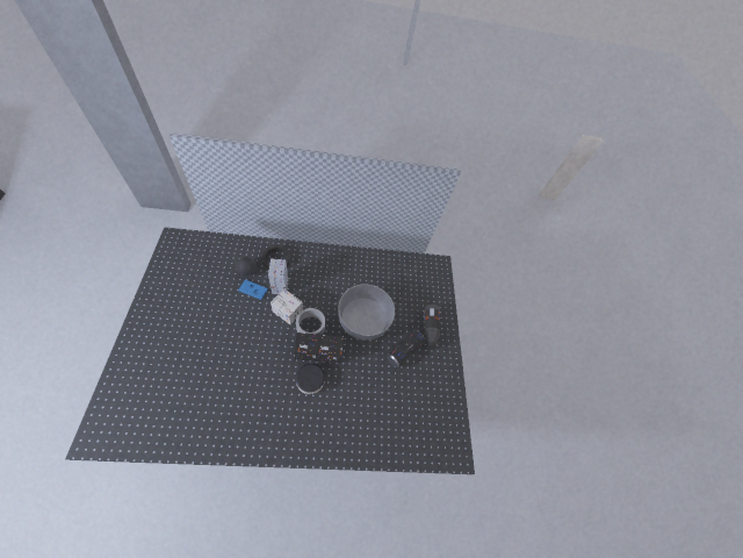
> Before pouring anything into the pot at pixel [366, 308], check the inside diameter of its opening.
7.1 inches
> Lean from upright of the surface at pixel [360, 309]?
90 degrees
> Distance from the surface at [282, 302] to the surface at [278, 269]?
4.2 inches
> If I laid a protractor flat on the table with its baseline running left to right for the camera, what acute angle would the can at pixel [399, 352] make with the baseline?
45 degrees
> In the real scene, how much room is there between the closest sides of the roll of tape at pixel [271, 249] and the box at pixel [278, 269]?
1.2 inches
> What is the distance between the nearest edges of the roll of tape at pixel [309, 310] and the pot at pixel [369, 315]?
1.7 inches
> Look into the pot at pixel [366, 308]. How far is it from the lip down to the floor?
2.8 inches
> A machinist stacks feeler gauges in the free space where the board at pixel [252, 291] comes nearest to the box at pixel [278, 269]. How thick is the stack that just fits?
0.7 inches
